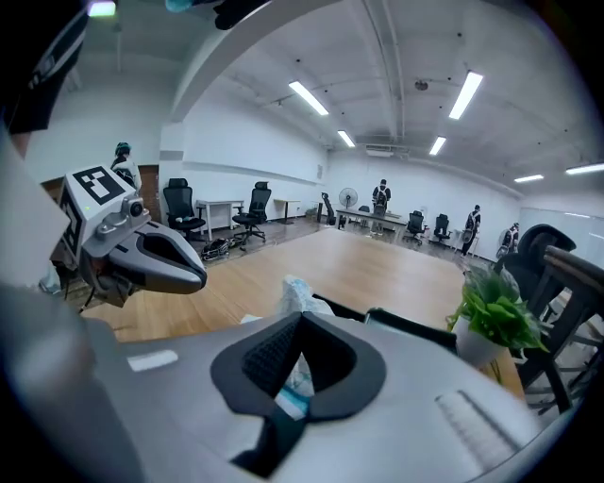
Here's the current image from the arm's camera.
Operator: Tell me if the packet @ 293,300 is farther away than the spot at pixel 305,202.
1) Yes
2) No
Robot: 2) No
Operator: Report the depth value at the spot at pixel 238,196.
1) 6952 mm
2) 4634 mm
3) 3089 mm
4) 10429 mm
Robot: 3) 3089 mm
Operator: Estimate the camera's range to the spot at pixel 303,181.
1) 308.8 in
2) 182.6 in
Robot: 2) 182.6 in
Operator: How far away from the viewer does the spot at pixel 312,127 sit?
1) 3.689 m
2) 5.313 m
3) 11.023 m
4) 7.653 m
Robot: 1) 3.689 m
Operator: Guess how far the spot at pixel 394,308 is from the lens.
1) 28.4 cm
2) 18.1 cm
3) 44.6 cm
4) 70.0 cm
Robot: 1) 28.4 cm
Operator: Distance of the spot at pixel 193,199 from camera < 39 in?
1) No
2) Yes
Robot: 1) No
